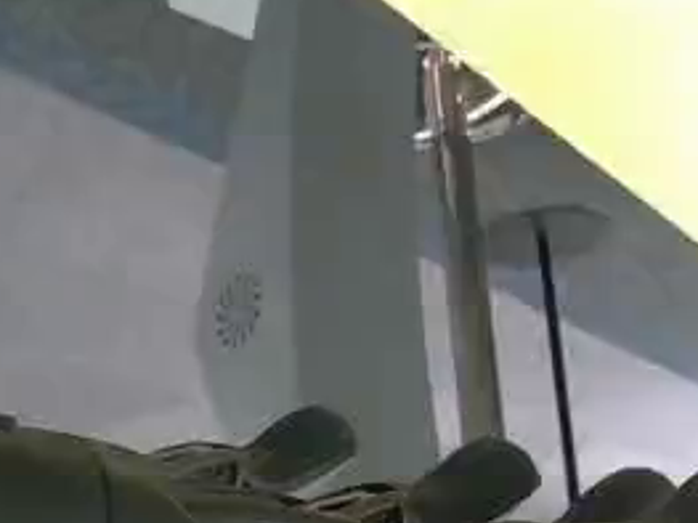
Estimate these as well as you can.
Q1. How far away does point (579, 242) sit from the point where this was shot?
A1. 2.34 metres.

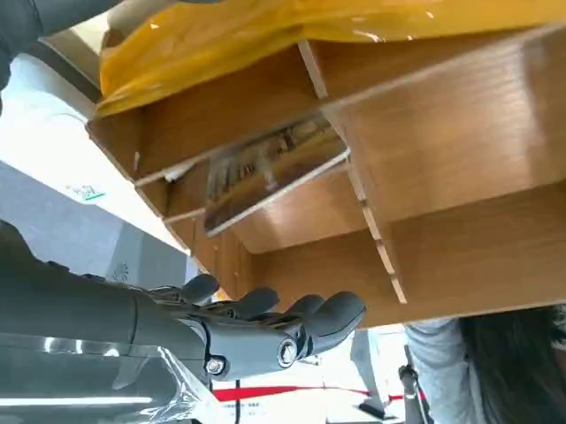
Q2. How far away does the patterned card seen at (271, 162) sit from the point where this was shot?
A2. 0.14 metres.

